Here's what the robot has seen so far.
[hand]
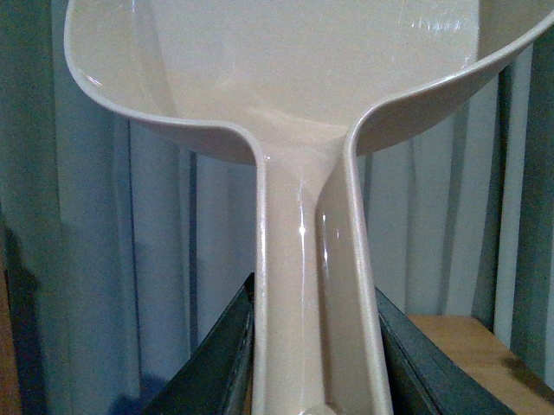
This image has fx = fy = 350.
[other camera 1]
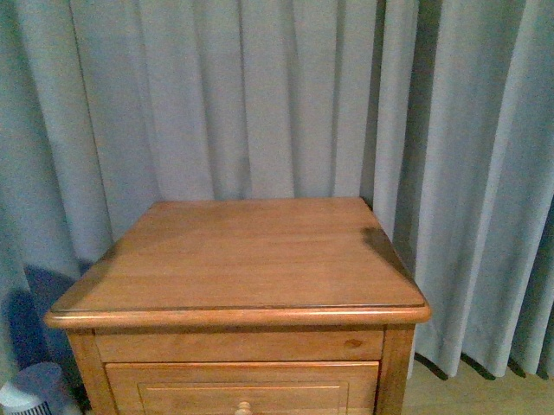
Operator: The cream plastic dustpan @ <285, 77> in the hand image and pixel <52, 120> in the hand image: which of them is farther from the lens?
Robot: Pixel <52, 120> in the hand image.
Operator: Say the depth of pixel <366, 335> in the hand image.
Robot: 7 centimeters.
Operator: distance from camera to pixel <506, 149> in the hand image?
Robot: 65 centimeters.
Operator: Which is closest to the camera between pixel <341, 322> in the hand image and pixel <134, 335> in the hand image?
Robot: Pixel <341, 322> in the hand image.
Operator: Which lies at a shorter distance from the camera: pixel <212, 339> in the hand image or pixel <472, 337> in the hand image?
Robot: Pixel <212, 339> in the hand image.
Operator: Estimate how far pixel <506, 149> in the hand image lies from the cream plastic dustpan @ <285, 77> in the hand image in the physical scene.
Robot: 64 centimeters.
